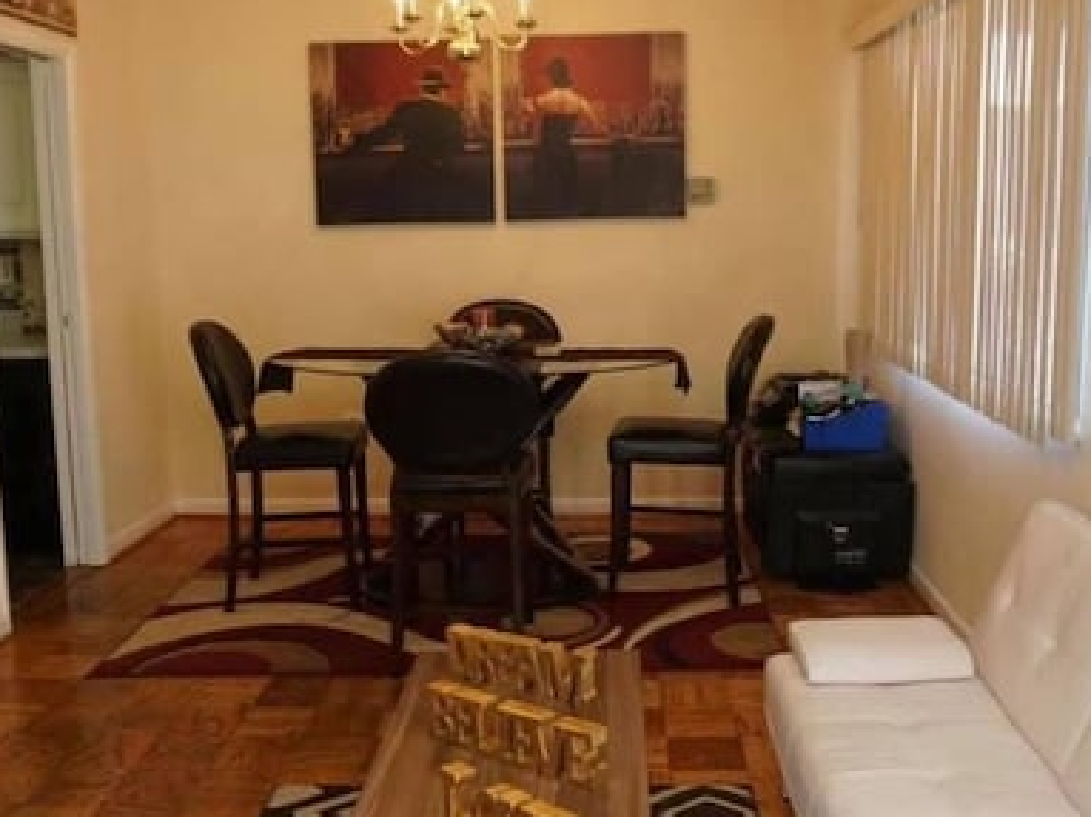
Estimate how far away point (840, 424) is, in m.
4.191
